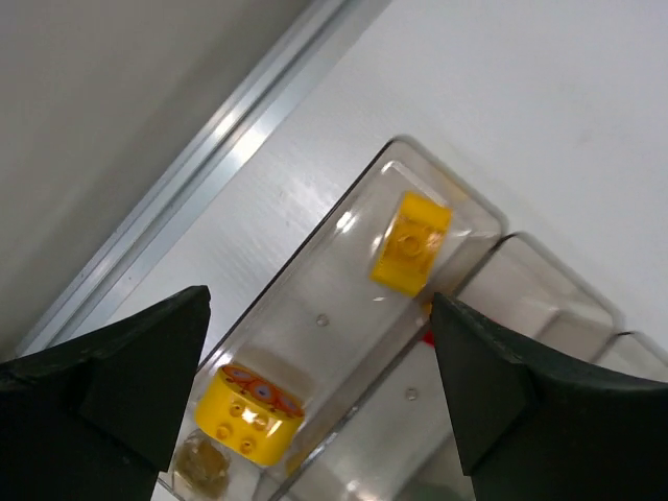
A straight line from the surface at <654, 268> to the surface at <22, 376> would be 33.3 centimeters long.
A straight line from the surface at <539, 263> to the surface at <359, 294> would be 12.0 centimeters long.
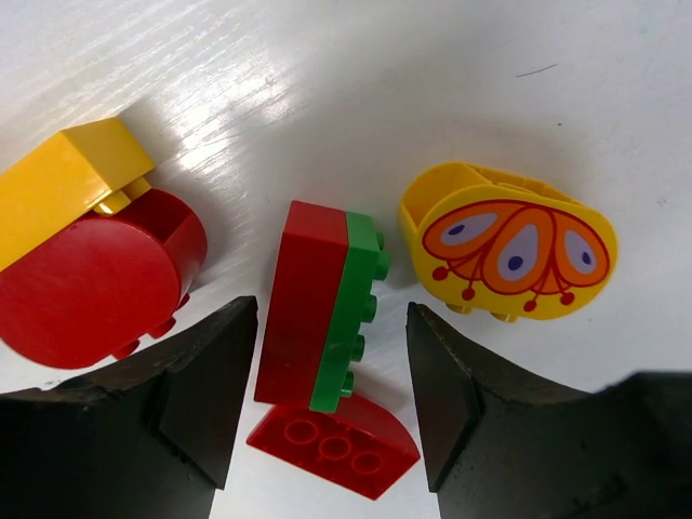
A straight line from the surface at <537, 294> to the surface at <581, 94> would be 6.6 centimeters long.
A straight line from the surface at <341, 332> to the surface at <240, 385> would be 3.5 centimeters long.
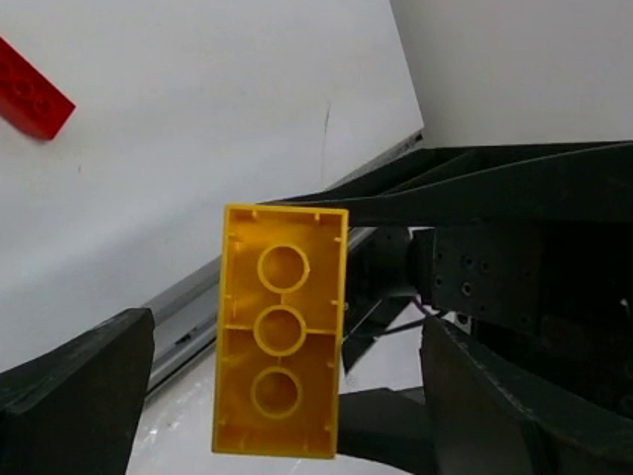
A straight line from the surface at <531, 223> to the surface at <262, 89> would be 43.4 centimeters long.
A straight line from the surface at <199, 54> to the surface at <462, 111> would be 47.3 centimeters long.
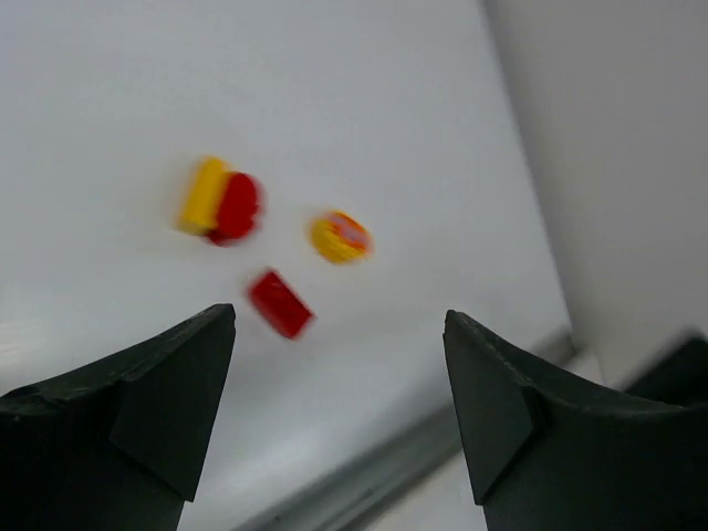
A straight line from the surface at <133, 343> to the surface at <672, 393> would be 36.7 centimeters long.
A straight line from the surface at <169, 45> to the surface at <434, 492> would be 53.5 centimeters long.
